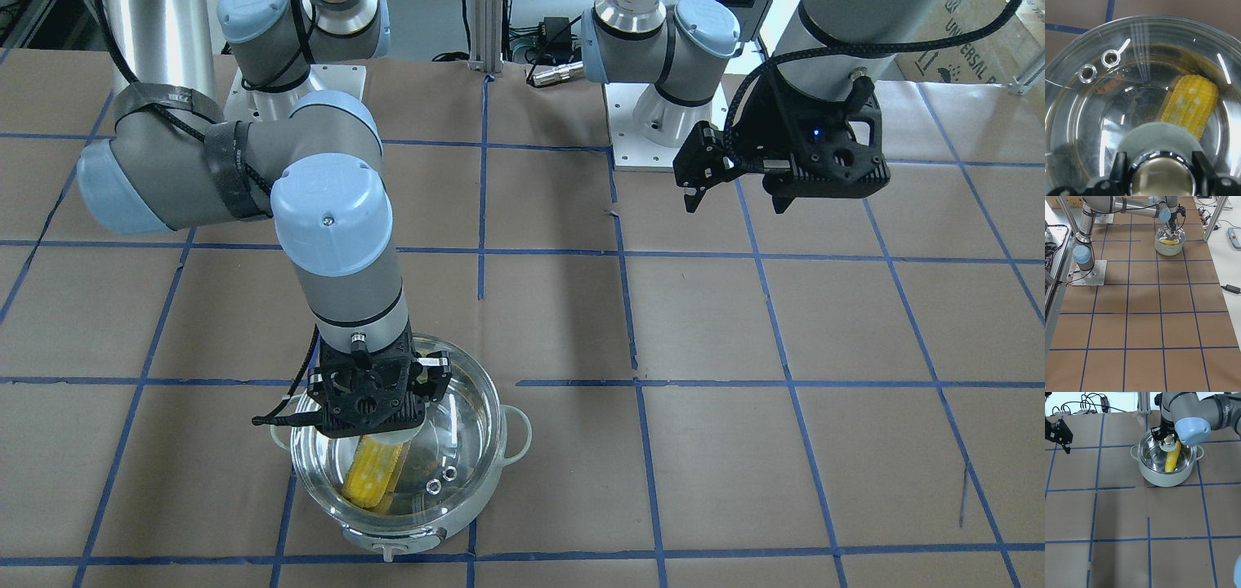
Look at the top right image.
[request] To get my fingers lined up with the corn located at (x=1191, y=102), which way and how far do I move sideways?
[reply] right 4.0 centimetres
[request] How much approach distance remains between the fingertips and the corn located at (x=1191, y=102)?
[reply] about 7.5 centimetres
